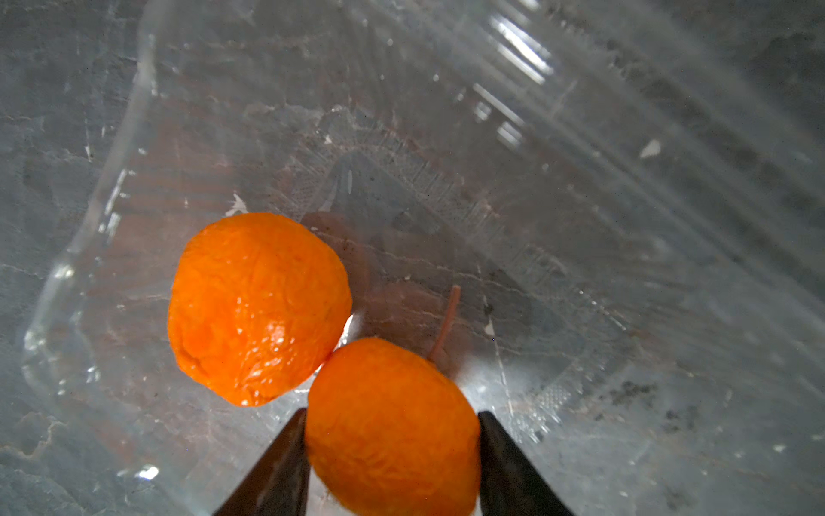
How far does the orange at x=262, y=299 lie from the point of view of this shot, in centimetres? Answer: 7.9 centimetres
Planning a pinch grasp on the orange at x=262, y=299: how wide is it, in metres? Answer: 0.052 metres
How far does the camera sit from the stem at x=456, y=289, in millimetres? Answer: 110 millimetres
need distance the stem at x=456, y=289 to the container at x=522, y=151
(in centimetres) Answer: 5.1 centimetres
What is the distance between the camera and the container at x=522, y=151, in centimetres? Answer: 9.8 centimetres
